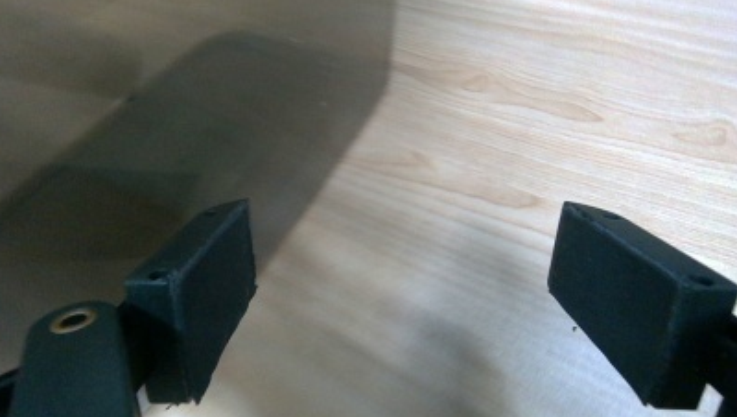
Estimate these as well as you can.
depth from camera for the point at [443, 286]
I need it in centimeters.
13.9 centimeters

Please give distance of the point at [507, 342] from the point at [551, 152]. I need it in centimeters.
8.6 centimeters

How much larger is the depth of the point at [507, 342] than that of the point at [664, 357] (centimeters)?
5.9 centimeters

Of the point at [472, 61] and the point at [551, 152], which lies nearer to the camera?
the point at [551, 152]

